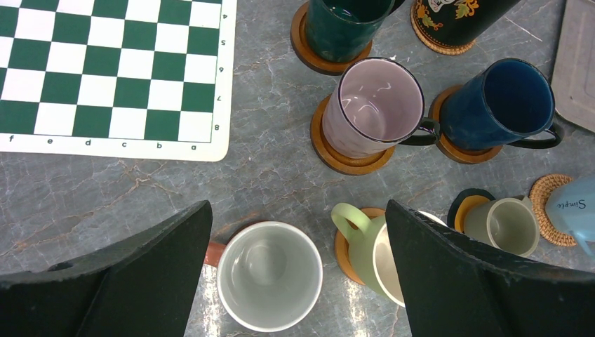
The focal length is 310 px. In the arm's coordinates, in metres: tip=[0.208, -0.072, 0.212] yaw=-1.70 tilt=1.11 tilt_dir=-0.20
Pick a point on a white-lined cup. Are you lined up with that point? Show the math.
White-lined cup: at (269, 274)
Going straight down, the gripper lands at: (282, 219)
Error right in the picture ≈ -0.005 m
Error up in the picture ≈ -0.052 m
Picture right, in the arm's axes = (cos(yaw), sin(yaw)) = (cos(-1.70), sin(-1.70)) = (-0.129, -0.992)
Picture up, in the arm's axes = (-sin(yaw), cos(yaw)) = (0.992, -0.129)
Move = error right × picture right + error up × picture up = -0.005 × (-0.129, -0.992) + (-0.052) × (0.992, -0.129) = (-0.051, 0.012) m
Goal = tip + move = (0.208, -0.072) + (-0.051, 0.012) = (0.157, -0.060) m
Length of the move = √((-0.051)² + 0.012²) = 0.052 m
Lined up (within 0.02 m)? 0.052 ≥ 0.02, so no
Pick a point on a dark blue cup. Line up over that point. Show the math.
Dark blue cup: at (504, 102)
Going straight down, the gripper lands at: (282, 219)
Error right in the picture ≈ 0.281 m
Error up in the picture ≈ 0.148 m
Picture right, in the arm's axes = (cos(yaw), sin(yaw)) = (cos(-1.70), sin(-1.70)) = (-0.129, -0.992)
Picture up, in the arm's axes = (-sin(yaw), cos(yaw)) = (0.992, -0.129)
Move = error right × picture right + error up × picture up = 0.281 × (-0.129, -0.992) + 0.148 × (0.992, -0.129) = (0.111, -0.298) m
Goal = tip + move = (0.208, -0.072) + (0.111, -0.298) = (0.319, -0.370) m
Length of the move = √(0.111² + (-0.298)²) = 0.318 m
Lined up before the move (within 0.02 m)? 0.318 ≥ 0.02, so no
